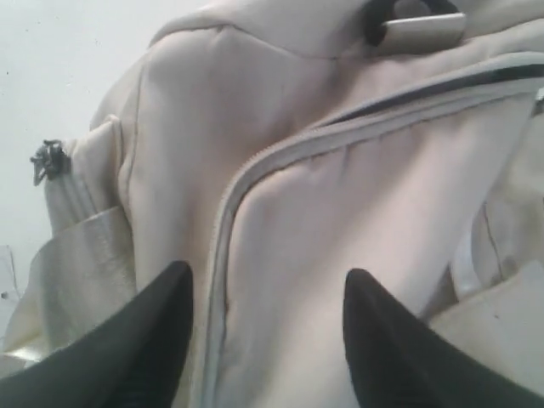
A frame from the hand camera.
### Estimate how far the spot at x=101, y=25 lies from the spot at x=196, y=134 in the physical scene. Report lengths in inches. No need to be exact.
Roughly 9 inches.

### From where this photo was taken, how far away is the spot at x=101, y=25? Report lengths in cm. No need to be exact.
The camera is 34 centimetres from the spot at x=101, y=25.

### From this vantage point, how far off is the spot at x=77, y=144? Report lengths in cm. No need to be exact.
About 16 centimetres from the camera.

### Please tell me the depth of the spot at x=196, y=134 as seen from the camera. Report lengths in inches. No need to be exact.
7 inches from the camera.

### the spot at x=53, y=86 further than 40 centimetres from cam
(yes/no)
No

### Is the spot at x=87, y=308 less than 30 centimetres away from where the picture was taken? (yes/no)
Yes

